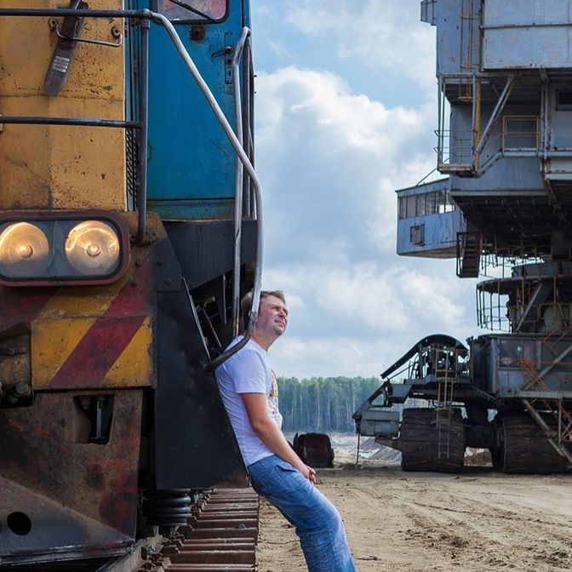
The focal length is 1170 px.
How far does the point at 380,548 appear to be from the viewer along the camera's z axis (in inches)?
376

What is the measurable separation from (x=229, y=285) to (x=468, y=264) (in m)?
27.9

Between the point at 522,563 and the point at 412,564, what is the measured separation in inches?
31.3

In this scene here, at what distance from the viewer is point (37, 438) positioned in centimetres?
483

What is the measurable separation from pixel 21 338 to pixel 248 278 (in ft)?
5.79

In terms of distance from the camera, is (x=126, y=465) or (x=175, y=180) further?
(x=175, y=180)

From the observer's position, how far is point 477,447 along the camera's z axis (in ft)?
94.3

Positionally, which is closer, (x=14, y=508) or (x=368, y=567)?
(x=14, y=508)

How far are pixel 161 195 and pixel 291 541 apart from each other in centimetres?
449

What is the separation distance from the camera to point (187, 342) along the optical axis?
4.94 m

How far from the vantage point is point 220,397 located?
5.05 metres

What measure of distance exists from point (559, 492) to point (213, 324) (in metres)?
14.2

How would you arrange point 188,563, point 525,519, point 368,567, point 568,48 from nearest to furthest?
point 188,563, point 368,567, point 525,519, point 568,48

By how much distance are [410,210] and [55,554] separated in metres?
34.7

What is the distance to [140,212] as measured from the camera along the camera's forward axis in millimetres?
4781

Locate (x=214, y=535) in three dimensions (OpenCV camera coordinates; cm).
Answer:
(-45, 155, 725)

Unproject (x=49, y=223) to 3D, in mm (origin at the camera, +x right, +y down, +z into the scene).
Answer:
(-959, -254, 4765)

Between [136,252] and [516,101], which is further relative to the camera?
[516,101]

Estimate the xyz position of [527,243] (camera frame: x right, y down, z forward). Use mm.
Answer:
(6388, -1115, 31179)

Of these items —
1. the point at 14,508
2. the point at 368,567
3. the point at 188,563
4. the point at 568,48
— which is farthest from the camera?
the point at 568,48

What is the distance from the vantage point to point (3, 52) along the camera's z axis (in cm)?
517

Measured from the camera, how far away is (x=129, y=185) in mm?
5462

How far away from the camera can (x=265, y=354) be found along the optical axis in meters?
5.40
